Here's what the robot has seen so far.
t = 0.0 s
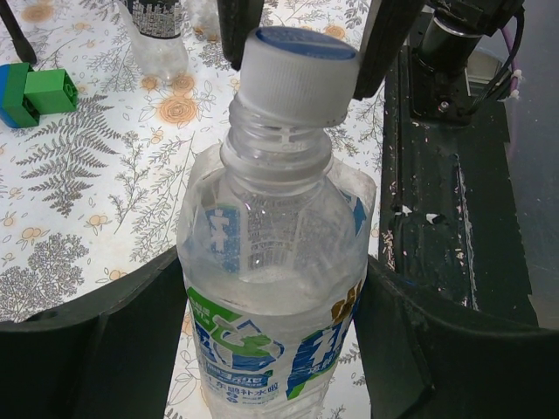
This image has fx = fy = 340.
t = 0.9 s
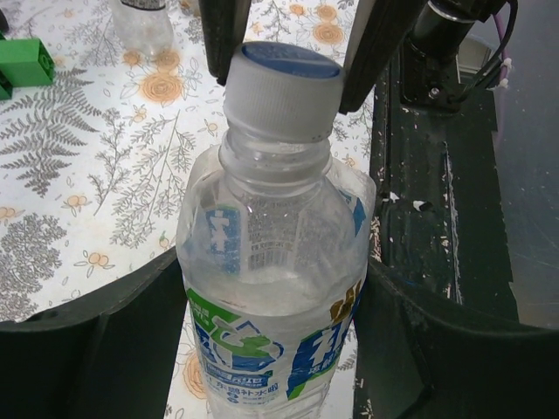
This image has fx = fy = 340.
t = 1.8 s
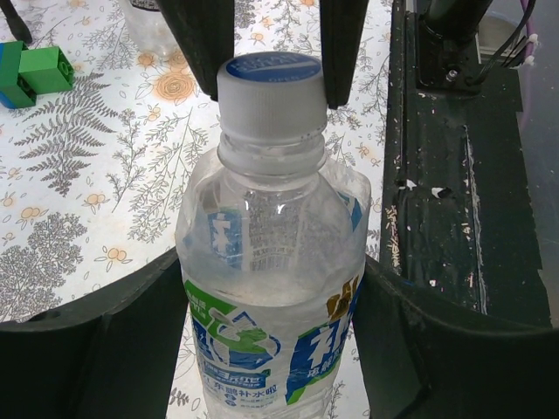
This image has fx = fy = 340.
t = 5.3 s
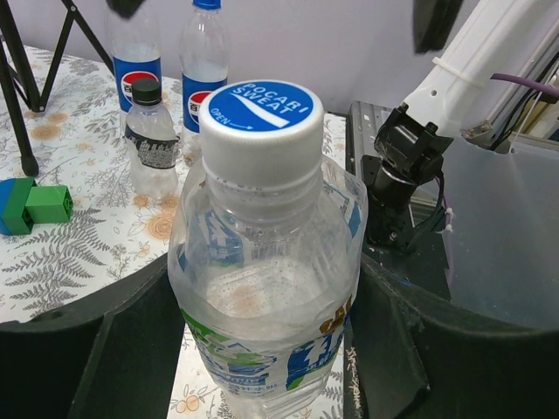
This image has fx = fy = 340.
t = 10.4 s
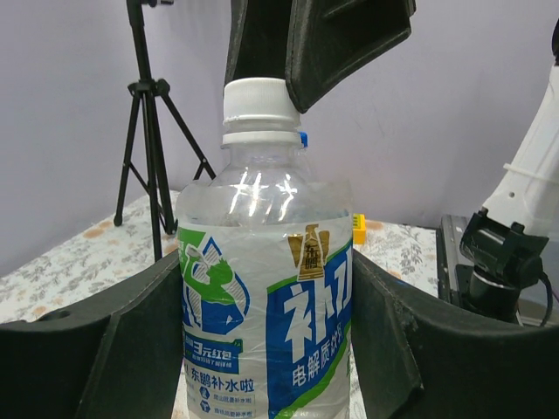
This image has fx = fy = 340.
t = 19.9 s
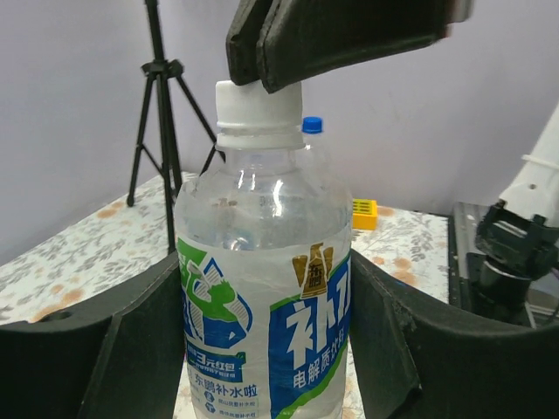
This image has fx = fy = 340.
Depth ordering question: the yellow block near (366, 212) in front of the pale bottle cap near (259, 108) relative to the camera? No.
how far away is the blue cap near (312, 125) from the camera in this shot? The image puts the blue cap near (312, 125) at a depth of 18.9 inches.
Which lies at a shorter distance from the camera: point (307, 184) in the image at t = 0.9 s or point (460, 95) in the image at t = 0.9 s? Comparing how far point (307, 184) in the image at t = 0.9 s and point (460, 95) in the image at t = 0.9 s are from the camera, the nearer is point (307, 184) in the image at t = 0.9 s.
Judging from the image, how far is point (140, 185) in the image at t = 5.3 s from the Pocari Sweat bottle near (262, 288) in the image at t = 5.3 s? The vector from point (140, 185) in the image at t = 5.3 s to the Pocari Sweat bottle near (262, 288) in the image at t = 5.3 s has a length of 15.5 inches.
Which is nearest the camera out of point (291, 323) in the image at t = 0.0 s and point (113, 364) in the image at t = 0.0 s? Of point (291, 323) in the image at t = 0.0 s and point (113, 364) in the image at t = 0.0 s, the camera is closer to point (113, 364) in the image at t = 0.0 s.
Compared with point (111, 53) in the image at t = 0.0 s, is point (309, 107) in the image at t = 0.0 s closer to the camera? Yes.
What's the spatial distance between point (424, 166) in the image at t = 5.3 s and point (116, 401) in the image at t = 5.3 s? Point (424, 166) in the image at t = 5.3 s and point (116, 401) in the image at t = 5.3 s sit about 17.1 inches from each other.
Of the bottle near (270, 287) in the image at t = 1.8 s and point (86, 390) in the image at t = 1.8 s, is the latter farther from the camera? No.
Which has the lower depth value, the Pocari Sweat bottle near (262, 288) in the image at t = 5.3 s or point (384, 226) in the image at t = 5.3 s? Of point (384, 226) in the image at t = 5.3 s and the Pocari Sweat bottle near (262, 288) in the image at t = 5.3 s, the one nearer the lens is the Pocari Sweat bottle near (262, 288) in the image at t = 5.3 s.
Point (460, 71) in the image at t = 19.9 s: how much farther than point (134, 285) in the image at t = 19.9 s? The difference in camera distance, point (460, 71) in the image at t = 19.9 s minus point (134, 285) in the image at t = 19.9 s, is 20.7 inches.
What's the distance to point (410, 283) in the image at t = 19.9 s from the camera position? Point (410, 283) in the image at t = 19.9 s lies at roughly 20.9 inches from the camera.
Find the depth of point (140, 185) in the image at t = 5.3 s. Point (140, 185) in the image at t = 5.3 s is at a depth of 17.4 inches.
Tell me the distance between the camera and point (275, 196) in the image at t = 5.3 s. Point (275, 196) in the image at t = 5.3 s is at a depth of 3.1 inches.
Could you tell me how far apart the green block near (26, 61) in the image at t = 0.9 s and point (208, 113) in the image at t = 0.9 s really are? As the crow flies, the green block near (26, 61) in the image at t = 0.9 s to point (208, 113) in the image at t = 0.9 s is 7.1 inches.
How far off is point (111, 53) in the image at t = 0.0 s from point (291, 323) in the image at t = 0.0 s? Measured in 3D, the distance from point (291, 323) in the image at t = 0.0 s to point (111, 53) in the image at t = 0.0 s is 17.7 inches.
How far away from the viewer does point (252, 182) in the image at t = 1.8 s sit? Point (252, 182) in the image at t = 1.8 s appears at a camera distance of 3.9 inches.
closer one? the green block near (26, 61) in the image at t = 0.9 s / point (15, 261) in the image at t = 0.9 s In the comparison between the green block near (26, 61) in the image at t = 0.9 s and point (15, 261) in the image at t = 0.9 s, the closer to the camera is point (15, 261) in the image at t = 0.9 s.
